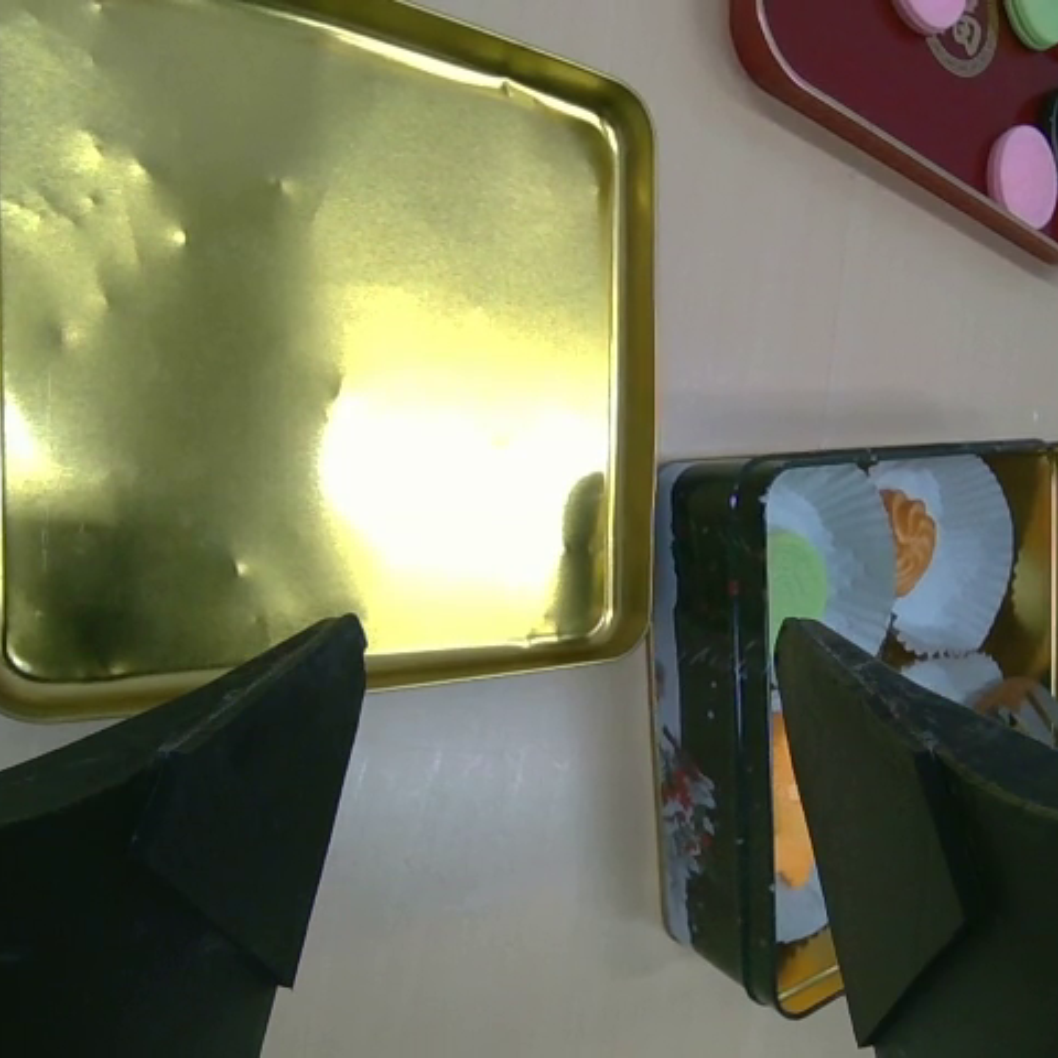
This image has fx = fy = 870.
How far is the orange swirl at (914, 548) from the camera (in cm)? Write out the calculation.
Actual size ≈ 3.4 cm
Opposite edges: (907, 496), (918, 579)
Apparent size = √((918 - 907)² + (579 - 496)²) = 84 px
Distance = focal length × actual size / apparent size = 870 × 3.4 / 84 = 35.2 cm
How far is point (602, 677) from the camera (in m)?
0.28
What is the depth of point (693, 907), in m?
0.28
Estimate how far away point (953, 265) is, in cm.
36.2
